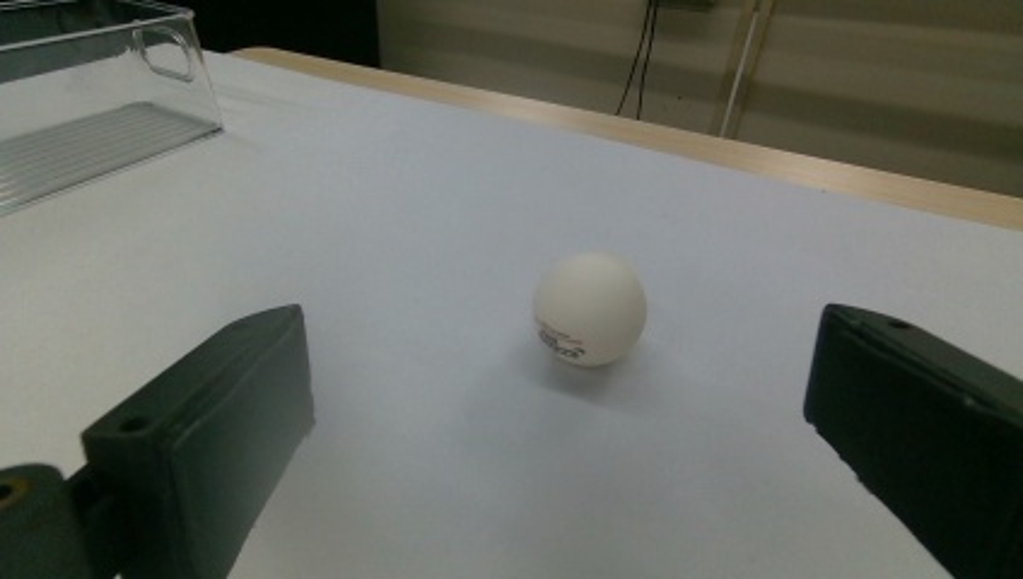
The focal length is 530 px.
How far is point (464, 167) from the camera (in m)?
0.318
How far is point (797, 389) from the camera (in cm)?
18.7
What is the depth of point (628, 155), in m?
0.340
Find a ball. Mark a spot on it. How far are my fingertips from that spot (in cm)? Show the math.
Where the fingertips would meet: at (551, 329), depth ≈ 11.2 cm
Ball: at (589, 310), depth ≈ 17.2 cm
Ahead = object depth − fingertip depth = 17.2 − 11.2 = 6.0 cm
Right of the fingertips ≈ 1.7 cm
Down from the fingertips ≈ -0.2 cm
Straight-line distance = √(ahead² + right² + down²) = √(6.0² + 1.7² + (-0.2)²) = 6.2 cm
